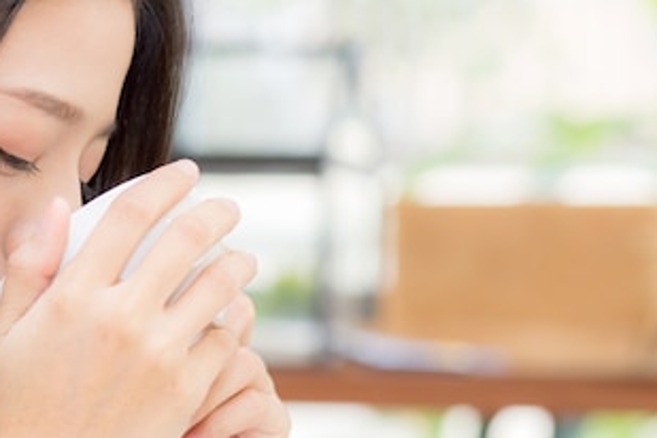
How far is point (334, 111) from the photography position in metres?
2.85

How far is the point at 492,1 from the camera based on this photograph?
296 cm

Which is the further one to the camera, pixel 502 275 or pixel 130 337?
pixel 502 275

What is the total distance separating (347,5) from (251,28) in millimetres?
155

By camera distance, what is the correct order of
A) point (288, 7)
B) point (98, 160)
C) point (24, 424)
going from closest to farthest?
1. point (24, 424)
2. point (98, 160)
3. point (288, 7)

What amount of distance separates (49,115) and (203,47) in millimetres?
1945

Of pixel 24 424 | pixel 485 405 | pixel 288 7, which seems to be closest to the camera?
pixel 24 424

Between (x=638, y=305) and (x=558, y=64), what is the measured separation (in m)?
0.54

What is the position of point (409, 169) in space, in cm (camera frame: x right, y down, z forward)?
(13, -8, 295)

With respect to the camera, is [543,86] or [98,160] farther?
[543,86]

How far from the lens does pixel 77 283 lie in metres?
0.87

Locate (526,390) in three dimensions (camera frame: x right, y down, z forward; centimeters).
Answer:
(26, 23, 253)

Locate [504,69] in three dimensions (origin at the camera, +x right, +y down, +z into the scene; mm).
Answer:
(273, -232, 2946)

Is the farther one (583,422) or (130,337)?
(583,422)

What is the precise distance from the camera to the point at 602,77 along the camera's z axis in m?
2.93

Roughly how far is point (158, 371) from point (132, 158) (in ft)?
0.99

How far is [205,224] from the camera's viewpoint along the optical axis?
919mm

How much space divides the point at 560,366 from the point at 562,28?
2.06 feet

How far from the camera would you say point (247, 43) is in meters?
2.87

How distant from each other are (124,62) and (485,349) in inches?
65.1

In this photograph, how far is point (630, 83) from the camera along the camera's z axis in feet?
9.61

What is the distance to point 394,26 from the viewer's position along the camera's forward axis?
2962mm

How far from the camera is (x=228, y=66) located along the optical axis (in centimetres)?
297
